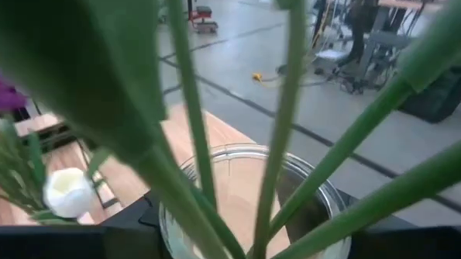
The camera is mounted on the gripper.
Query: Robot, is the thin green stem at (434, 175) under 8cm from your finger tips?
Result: Yes.
